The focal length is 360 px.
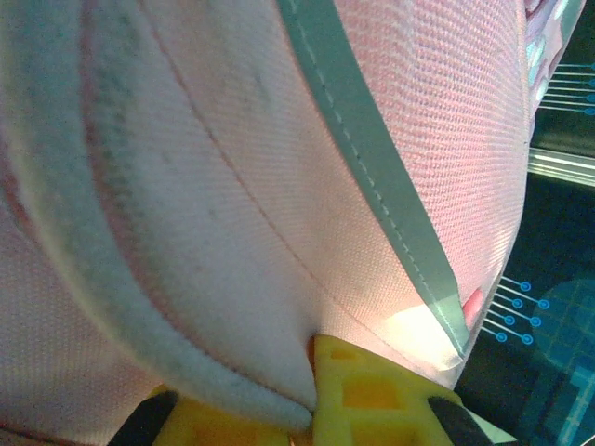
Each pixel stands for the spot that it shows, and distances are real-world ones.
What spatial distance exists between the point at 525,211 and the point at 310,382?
0.836 m

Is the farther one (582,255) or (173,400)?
(582,255)

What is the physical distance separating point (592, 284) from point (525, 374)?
0.673ft

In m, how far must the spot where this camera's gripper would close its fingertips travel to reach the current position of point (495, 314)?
0.759

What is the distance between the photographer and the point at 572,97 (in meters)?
0.562

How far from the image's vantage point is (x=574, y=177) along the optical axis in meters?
0.706

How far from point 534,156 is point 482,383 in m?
0.472

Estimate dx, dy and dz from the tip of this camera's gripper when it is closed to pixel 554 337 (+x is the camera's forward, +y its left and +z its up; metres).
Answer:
(0.567, -0.473, -0.178)

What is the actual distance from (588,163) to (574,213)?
0.097m

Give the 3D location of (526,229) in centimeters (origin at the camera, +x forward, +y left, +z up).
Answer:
(73.9, -47.2, -1.4)

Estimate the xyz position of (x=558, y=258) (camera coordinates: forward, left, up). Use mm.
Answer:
(694, -506, -70)

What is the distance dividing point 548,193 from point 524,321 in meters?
0.267

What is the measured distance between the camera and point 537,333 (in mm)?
675

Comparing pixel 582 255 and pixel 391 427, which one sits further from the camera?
pixel 582 255

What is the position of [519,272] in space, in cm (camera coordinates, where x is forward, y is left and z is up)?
(72.2, -44.7, -10.1)

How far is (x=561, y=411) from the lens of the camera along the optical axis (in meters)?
0.624

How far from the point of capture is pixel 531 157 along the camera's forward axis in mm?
750

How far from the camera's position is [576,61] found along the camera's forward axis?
49.6 cm

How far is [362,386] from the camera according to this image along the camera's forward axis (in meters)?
0.070

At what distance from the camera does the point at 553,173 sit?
0.726m

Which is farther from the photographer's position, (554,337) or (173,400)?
(554,337)

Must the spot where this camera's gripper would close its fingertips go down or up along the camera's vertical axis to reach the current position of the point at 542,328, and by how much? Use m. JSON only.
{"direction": "down", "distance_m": 0.166}

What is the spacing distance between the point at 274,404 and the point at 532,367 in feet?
2.572

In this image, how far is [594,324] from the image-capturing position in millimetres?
636

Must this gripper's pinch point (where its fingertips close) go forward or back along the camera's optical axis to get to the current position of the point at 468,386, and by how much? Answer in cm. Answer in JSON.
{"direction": "forward", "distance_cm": 61.7}
